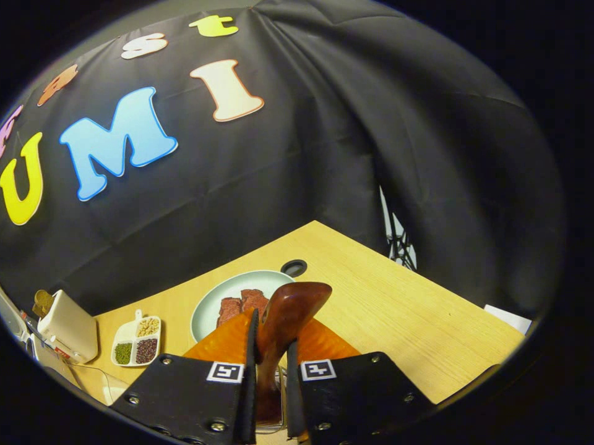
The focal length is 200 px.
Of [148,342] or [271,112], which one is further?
[271,112]

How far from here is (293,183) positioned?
0.583 m

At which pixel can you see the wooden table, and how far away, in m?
(403, 321), 0.206 m

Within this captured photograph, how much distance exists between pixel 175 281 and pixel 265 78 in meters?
0.783

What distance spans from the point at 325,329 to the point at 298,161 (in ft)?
1.800

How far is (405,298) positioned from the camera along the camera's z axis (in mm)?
237

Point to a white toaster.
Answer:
(69, 327)

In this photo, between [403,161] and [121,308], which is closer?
[121,308]

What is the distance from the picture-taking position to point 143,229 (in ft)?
1.341

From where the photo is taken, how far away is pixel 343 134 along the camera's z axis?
592 mm

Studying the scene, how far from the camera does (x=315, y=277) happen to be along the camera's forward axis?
32.6cm

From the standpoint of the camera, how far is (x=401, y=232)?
0.708 metres

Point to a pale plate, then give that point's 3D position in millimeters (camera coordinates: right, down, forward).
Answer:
(218, 295), at (-135, 148, 310)

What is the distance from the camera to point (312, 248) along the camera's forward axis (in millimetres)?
404

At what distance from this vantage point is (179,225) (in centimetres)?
45.7

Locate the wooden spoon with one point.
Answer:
(285, 324)

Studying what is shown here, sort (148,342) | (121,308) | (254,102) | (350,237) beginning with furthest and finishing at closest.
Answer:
(350,237) > (254,102) > (121,308) > (148,342)

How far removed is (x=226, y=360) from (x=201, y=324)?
0.241 metres

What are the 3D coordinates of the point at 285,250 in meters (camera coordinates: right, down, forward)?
(-0.024, 0.068, 0.421)

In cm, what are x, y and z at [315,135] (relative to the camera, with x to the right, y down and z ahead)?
(6.8, -31.3, 58.1)

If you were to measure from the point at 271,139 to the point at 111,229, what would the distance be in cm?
54.3
